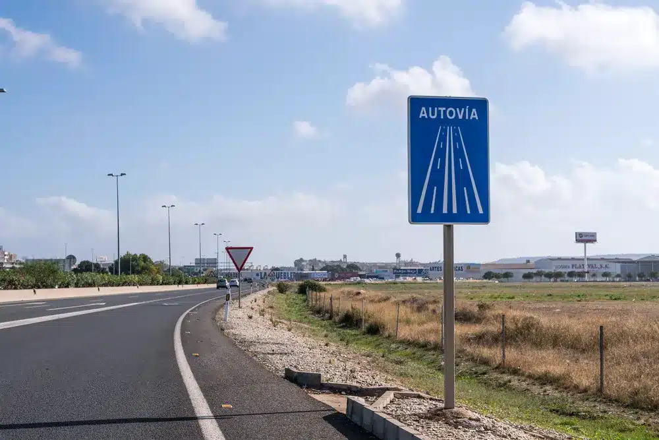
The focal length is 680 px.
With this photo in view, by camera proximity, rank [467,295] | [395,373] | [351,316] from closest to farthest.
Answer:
[395,373], [351,316], [467,295]

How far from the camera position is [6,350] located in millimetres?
15016

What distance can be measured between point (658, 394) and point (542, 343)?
829cm

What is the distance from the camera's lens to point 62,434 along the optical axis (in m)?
7.27

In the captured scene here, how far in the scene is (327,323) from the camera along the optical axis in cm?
3609

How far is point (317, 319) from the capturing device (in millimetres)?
39438

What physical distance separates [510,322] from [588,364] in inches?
259

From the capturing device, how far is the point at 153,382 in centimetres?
1084

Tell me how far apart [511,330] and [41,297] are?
38.4 meters

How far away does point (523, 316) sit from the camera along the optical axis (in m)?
24.0

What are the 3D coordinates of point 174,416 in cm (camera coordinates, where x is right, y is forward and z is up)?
(-187, 821, -237)

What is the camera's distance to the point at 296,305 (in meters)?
56.2

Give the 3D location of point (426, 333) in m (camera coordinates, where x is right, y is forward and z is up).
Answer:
(3.66, 25.62, -4.26)

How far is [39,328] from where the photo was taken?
21.2 m

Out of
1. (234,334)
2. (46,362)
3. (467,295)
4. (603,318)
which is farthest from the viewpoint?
(467,295)

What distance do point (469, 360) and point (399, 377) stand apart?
5.49 m

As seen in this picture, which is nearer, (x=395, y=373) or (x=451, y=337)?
(x=451, y=337)

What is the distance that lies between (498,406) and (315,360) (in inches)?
152

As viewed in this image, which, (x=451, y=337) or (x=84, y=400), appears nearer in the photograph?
(x=451, y=337)

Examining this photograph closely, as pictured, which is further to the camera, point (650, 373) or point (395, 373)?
point (395, 373)

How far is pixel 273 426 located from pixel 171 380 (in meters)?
3.78

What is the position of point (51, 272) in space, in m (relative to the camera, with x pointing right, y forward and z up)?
(-27.71, 67.94, -5.26)

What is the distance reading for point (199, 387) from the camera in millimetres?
10352
